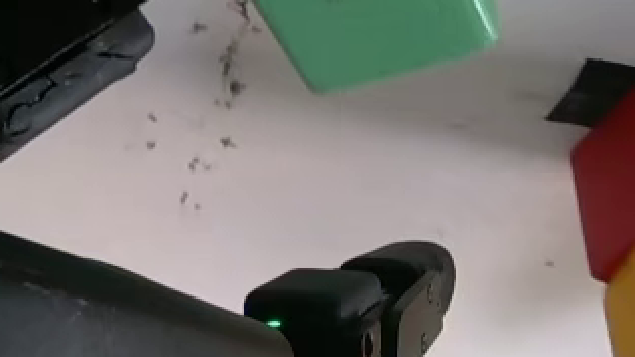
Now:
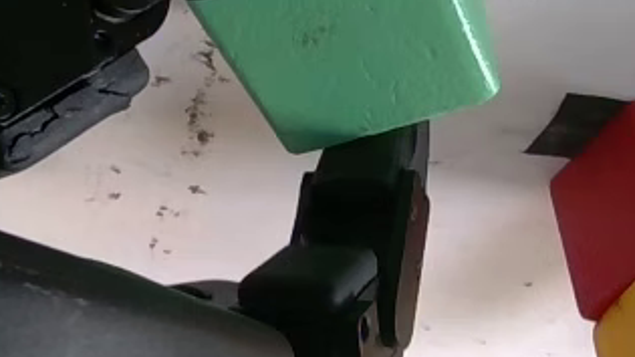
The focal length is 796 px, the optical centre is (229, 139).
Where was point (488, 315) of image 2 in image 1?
[509, 293]
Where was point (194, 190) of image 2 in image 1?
[225, 143]
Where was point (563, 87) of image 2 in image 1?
[583, 53]
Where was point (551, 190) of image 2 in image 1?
[571, 159]
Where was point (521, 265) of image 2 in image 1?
[542, 244]
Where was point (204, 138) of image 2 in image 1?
[236, 88]
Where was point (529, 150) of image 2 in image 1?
[550, 116]
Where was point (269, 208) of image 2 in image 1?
[297, 164]
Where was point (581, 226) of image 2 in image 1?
[596, 192]
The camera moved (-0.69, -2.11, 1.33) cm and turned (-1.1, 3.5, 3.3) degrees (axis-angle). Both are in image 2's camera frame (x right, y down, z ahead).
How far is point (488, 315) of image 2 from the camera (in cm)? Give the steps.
Same point in image 1: (509, 293)
Lens distortion: small
Without the rotation = (509, 293) rotated by (1.1, -3.5, -3.3) degrees = (462, 260)
Disparity in y = 260 - 315 = -55 px
Pixels from centre = 260 - 139 = 121 px
Depth = (focal length * move down - pixels from centre * move ahead) / disparity = (796 * (-2.11) - 121 * 1.33) / (-55) = (-1679.56 - 160.93) / (-55) = -1840.49 / (-55) = 33.5 cm
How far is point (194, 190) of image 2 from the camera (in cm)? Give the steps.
Same point in image 1: (225, 143)
Lens distortion: small
Without the rotation = (225, 143) rotated by (1.1, -3.5, -3.3) degrees = (176, 129)
Disparity in y = 129 - 190 = -61 px
Pixels from centre = 129 - 139 = -10 px
Depth = (focal length * move down - pixels from centre * move ahead) / disparity = (796 * (-2.11) - (-10) * 1.33) / (-61) = (-1679.56 - (-13.3)) / (-61) = -1666.26 / (-61) = 27.3 cm
